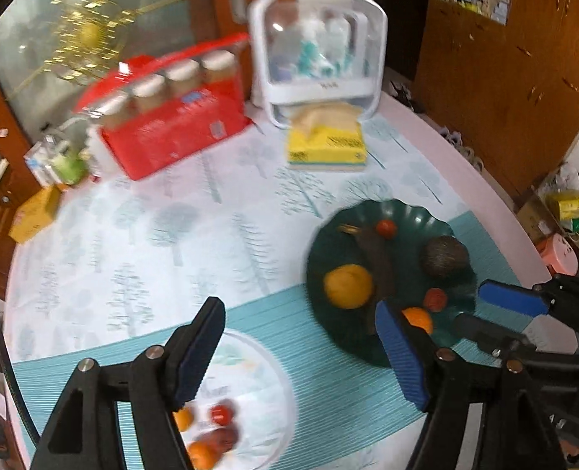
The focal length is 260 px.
Which is nearer in depth, point column 474, row 129 or point column 96, row 297?
point column 96, row 297
How far back from the lens is point column 426, row 370 (centimeters)? Digits only.
6.6
Depth estimate for point column 242, row 26, please. (Unit: centimeters) Digits only.
45.1
Hey, which is nearer the camera, point column 317, row 80 or point column 195, row 416?
point column 195, row 416
For this image, determine the depth of point column 243, row 358. (Unit: centimeters) Digits only.
28.2
